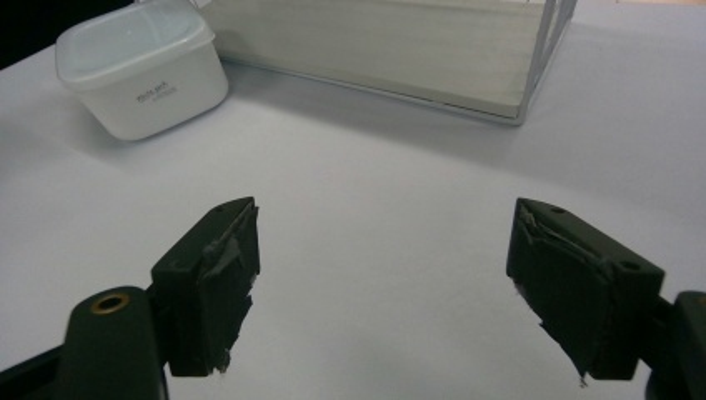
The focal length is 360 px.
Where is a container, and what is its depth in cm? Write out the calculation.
Pixel: (140, 67)
Edge pixels: (77, 95), (212, 41)
Span in the image = √((212 − 77)² + (95 − 41)²) = 145 px
Physical span ≈ 10.1 cm
Distance = focal length × physical span / span in the image = 360 × 10.1 / 145 = 25.1 cm
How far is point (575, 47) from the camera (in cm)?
29.4
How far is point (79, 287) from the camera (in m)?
0.213
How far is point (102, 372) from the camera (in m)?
0.049
